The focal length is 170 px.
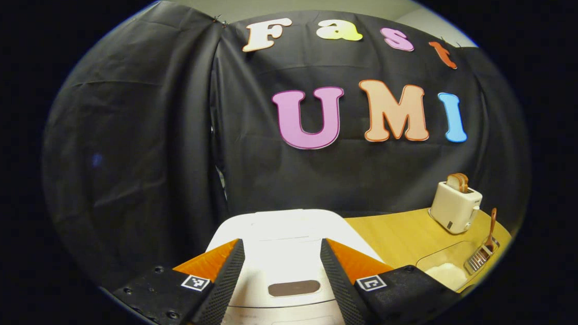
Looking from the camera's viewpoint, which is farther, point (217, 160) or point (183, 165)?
point (217, 160)

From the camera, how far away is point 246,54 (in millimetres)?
620

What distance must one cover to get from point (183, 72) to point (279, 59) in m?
0.413

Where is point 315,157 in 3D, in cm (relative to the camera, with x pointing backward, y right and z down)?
(-65.5, 10.8, -2.3)

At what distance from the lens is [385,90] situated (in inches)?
20.87

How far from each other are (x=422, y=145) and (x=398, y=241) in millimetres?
468

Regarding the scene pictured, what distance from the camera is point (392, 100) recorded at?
1.747 feet

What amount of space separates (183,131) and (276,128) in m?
0.371

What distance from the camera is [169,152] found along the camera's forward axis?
1.497ft

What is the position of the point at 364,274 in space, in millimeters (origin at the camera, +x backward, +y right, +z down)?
(-74, 50, 80)

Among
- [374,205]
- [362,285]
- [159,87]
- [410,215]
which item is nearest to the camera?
[362,285]

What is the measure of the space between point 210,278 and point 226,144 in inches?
25.05

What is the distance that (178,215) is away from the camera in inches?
18.24

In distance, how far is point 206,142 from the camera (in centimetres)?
60.5

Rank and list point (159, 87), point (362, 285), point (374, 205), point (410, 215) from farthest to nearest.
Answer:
point (374, 205)
point (410, 215)
point (159, 87)
point (362, 285)

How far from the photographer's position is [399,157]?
1.898ft

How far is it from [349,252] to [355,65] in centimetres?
73.2

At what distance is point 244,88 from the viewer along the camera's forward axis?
0.644 meters

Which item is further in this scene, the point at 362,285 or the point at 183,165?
the point at 183,165

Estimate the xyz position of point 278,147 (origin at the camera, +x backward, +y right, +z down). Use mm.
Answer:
(-673, -42, -71)

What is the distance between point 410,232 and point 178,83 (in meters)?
1.015

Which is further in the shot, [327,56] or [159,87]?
[327,56]

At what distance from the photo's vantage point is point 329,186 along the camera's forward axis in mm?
661
